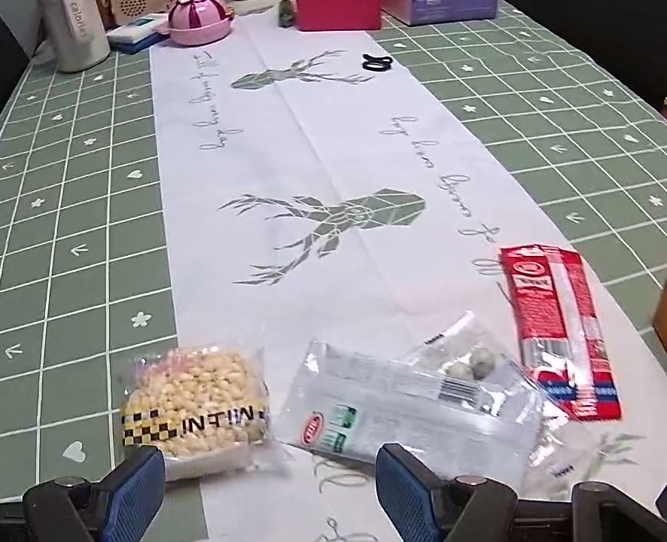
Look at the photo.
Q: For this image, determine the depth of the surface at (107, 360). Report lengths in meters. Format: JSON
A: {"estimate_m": 0.334}
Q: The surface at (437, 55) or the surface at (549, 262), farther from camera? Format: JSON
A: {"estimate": "surface at (437, 55)"}
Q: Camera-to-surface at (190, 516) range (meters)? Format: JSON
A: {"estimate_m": 0.260}
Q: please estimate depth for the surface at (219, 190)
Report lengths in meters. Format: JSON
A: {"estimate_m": 0.459}
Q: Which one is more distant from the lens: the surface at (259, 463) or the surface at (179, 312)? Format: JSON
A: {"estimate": "surface at (179, 312)"}
